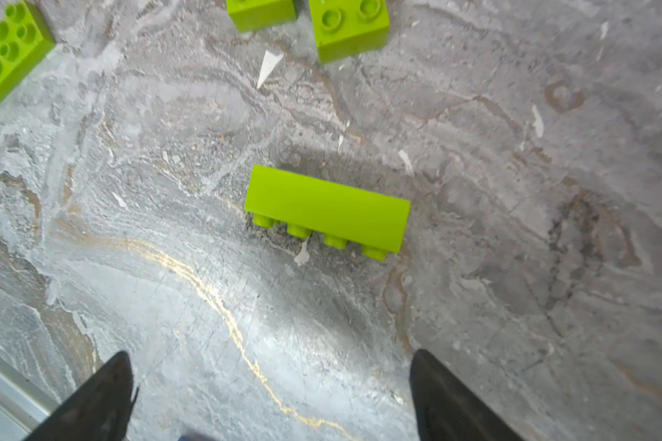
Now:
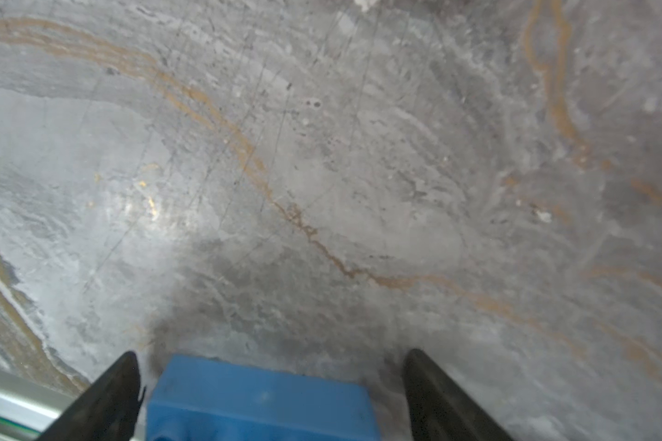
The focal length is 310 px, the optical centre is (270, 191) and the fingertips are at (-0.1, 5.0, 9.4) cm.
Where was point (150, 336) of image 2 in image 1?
[168, 423]
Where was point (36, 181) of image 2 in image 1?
[124, 319]
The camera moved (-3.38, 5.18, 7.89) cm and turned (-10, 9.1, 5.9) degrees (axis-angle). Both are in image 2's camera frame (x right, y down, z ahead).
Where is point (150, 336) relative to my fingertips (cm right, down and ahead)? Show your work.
Match in image 1: (168, 423)
Lens distortion: small, but non-square pixels can throw off triangulation
Depth by eye ≈ 10.2 cm
Right of the camera ≈ -3.9 cm
Down from the camera ≈ 4.5 cm
From the fingertips = (right, down, depth) - fingertips = (-3.9, 4.5, 10.2) - (-0.1, 5.0, 9.4) = (-3.8, -0.5, 0.8) cm
Between the fingers? maybe
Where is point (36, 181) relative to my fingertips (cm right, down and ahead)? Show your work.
Match in image 1: (124, 319)
Lens distortion: small, but non-square pixels can throw off triangulation
Depth by eye ≈ 9.7 cm
Right of the camera = (x - centre x) × depth / focal length = (36 - 270) × 9.7 / 310 = -7.3 cm
Down from the camera = (y - centre y) × depth / focal length = (181 - 191) × 9.7 / 310 = -0.3 cm
From the fingertips = (right, down, depth) - fingertips = (-7.3, -0.3, 9.7) - (-0.1, 5.0, 9.4) = (-7.2, -5.3, 0.3) cm
Between the fingers? no
